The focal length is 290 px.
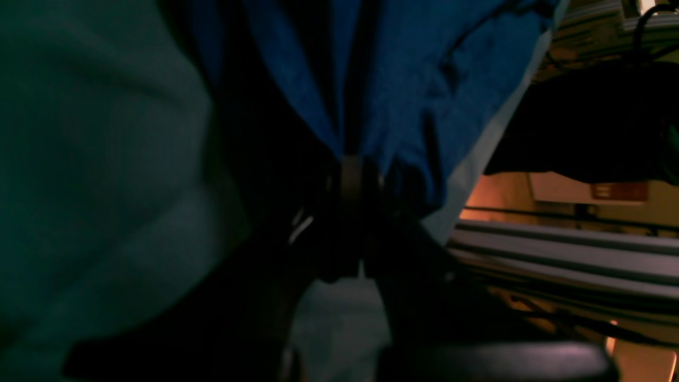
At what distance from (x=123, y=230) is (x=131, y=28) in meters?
0.072

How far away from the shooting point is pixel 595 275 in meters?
0.252

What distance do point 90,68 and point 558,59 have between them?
1127 millimetres

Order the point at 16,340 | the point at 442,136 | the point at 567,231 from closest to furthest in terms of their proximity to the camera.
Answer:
the point at 16,340
the point at 442,136
the point at 567,231

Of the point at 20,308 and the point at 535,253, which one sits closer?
the point at 20,308

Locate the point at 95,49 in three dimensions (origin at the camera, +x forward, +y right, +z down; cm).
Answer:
(9.5, -8.4, -4.9)

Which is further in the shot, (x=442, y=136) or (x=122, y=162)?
(x=442, y=136)

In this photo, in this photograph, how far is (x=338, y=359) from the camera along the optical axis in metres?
0.180

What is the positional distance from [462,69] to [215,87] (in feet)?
0.681

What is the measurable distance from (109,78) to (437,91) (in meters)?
0.191

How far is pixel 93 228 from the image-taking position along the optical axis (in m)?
0.097

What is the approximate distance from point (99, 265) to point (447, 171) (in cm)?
22.4

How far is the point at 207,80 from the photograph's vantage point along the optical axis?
119 millimetres

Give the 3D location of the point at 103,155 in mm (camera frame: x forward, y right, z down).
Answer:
(98, -83, -13)

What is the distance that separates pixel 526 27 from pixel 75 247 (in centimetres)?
43.9

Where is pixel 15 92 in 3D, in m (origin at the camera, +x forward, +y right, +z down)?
(0.083, -0.098, -0.030)

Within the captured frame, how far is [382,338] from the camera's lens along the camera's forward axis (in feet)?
0.684

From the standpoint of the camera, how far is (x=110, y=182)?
100 mm

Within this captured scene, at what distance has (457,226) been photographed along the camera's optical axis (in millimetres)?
358

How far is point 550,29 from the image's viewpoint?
0.391 metres

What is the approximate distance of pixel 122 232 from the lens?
0.102m

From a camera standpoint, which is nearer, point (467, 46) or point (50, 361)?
point (50, 361)

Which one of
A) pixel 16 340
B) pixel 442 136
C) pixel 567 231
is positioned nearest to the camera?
pixel 16 340
